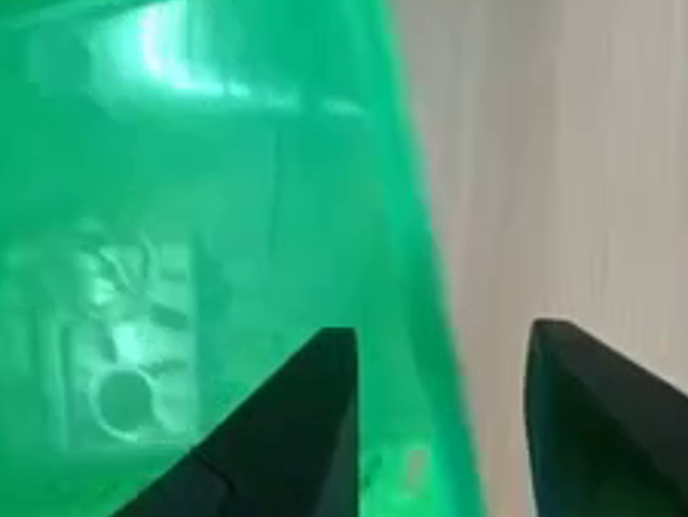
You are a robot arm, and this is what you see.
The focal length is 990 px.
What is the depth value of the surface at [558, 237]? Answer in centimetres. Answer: The depth is 24.6 cm.
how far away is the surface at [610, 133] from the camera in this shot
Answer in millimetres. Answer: About 246 mm.
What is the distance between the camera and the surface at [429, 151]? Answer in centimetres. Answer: Looks like 24.0 cm.
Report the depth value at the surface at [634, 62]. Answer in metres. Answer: It's roughly 0.244 m from the lens.
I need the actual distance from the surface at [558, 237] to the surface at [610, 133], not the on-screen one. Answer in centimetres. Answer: Approximately 2.9 cm.
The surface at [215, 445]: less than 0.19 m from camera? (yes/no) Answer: yes
